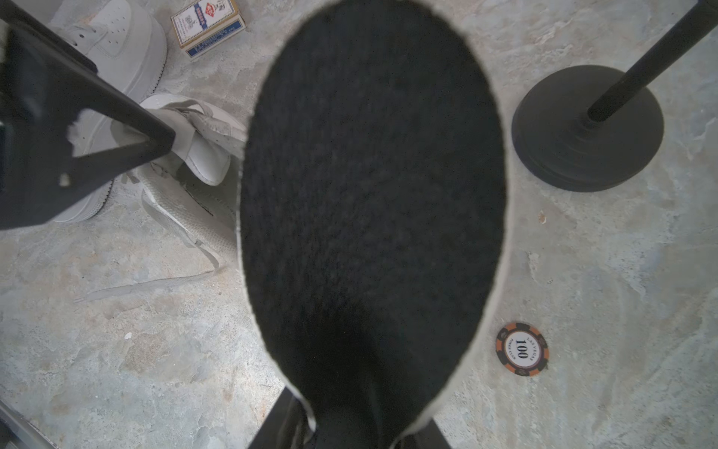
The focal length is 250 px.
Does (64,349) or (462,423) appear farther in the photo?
(64,349)

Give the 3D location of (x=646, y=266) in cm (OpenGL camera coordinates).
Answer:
(25.5, -2.2, -21.5)

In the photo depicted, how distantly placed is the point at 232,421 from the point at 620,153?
1.408 ft

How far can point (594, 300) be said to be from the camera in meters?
0.22

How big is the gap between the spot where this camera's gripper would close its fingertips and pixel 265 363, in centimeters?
19.0

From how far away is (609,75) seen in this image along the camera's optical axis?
0.774ft

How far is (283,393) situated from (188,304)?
0.25m

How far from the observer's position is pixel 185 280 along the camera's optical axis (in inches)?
11.32

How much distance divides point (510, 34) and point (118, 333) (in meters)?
0.54

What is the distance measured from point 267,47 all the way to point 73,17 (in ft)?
1.26

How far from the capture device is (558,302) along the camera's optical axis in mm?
221

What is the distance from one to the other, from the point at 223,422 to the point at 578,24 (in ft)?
1.74

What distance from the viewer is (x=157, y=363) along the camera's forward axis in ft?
0.90

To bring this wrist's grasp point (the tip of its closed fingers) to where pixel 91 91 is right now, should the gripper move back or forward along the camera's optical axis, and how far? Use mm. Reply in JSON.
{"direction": "forward", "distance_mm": 31}

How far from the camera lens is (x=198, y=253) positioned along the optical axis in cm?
29.2

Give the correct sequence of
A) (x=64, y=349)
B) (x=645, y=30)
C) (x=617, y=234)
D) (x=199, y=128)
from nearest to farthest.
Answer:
(x=199, y=128) < (x=617, y=234) < (x=645, y=30) < (x=64, y=349)

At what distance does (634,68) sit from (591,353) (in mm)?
209

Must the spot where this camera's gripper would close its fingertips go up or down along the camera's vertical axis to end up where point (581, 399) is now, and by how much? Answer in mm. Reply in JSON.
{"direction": "down", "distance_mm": 71}

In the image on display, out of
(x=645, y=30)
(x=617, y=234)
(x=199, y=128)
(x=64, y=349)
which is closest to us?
(x=199, y=128)

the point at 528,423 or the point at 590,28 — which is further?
the point at 590,28

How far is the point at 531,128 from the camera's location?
244 millimetres

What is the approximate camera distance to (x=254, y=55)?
0.34m

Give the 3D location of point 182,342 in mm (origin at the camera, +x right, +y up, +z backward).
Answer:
(-179, -105, -273)

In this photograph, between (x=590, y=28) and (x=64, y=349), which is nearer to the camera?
(x=590, y=28)

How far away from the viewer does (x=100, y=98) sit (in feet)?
0.43

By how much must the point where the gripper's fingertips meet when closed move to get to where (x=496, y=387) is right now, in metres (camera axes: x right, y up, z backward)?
(0.127, -0.068, -0.120)

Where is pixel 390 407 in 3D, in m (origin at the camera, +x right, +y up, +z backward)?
(0.012, -0.046, -0.073)
